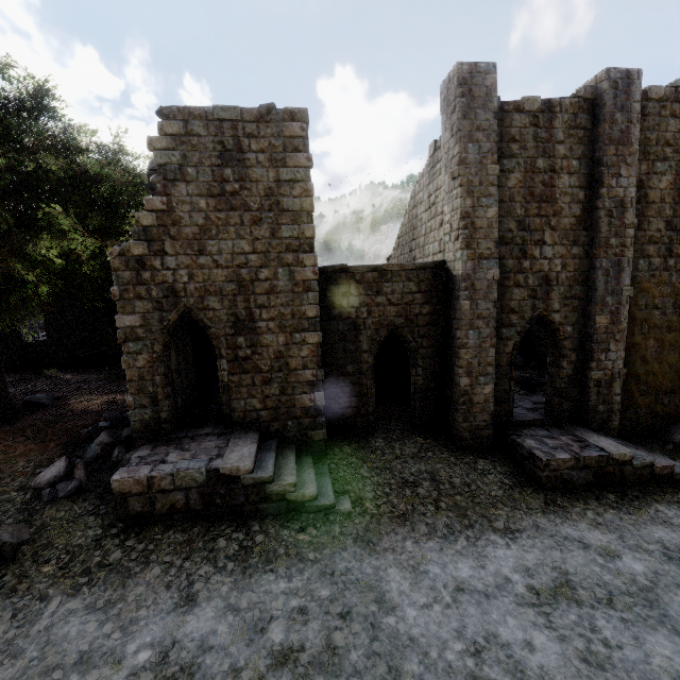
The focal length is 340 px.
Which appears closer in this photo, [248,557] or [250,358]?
[248,557]

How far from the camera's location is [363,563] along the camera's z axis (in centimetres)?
797

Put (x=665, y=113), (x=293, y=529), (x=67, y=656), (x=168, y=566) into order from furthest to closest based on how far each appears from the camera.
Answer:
(x=665, y=113) > (x=293, y=529) > (x=168, y=566) > (x=67, y=656)

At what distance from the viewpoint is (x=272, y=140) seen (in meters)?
10.1

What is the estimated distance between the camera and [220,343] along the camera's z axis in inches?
417

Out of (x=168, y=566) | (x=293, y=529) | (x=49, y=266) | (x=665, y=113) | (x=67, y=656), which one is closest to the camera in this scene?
(x=67, y=656)

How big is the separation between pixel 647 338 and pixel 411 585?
12564 millimetres

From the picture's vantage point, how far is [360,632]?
6.62 metres

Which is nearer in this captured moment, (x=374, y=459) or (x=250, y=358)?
(x=250, y=358)

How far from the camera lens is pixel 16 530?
8203mm

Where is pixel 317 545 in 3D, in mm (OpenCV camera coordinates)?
(-562, 5055, 8359)

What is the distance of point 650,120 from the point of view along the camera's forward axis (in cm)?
1172

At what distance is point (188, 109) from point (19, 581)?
1215 centimetres

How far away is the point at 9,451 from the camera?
35.3 ft

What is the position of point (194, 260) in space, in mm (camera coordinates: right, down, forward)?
(-4362, -2381, 10227)

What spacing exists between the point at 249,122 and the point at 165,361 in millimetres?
7592

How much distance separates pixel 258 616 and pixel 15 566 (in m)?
5.56

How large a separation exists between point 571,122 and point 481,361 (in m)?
8.56

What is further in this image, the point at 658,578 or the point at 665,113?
the point at 665,113

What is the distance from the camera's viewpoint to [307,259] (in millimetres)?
10633

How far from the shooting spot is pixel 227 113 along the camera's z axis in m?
9.80

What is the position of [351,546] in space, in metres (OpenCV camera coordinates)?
(0.28, 5.10, 8.39)

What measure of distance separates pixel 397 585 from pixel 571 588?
13.0 feet
